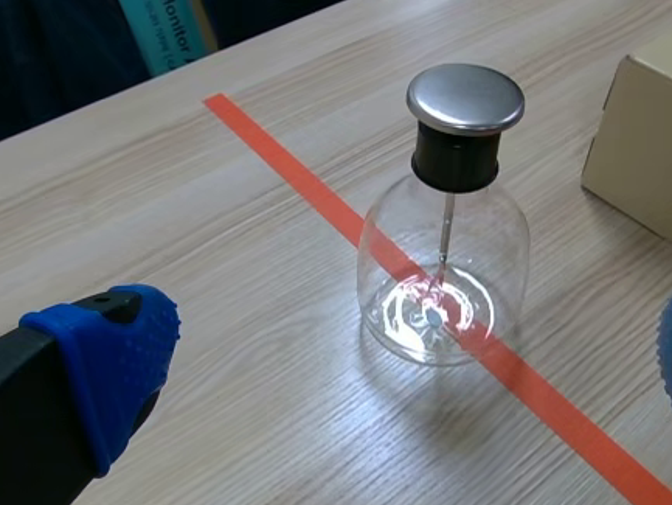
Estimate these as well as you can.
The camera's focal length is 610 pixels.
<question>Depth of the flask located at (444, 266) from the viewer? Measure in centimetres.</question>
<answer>Its depth is about 29.9cm.</answer>
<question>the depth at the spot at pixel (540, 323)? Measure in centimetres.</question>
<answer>It's roughly 35.7cm from the lens.</answer>
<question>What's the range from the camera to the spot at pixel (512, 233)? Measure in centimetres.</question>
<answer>About 30.1cm from the camera.</answer>
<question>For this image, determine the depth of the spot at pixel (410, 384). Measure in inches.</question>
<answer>About 13.3in.</answer>
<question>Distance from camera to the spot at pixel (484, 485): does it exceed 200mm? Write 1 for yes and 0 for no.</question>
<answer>1</answer>
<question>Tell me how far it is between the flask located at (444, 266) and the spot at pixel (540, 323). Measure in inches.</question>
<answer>Looks like 3.8in.</answer>
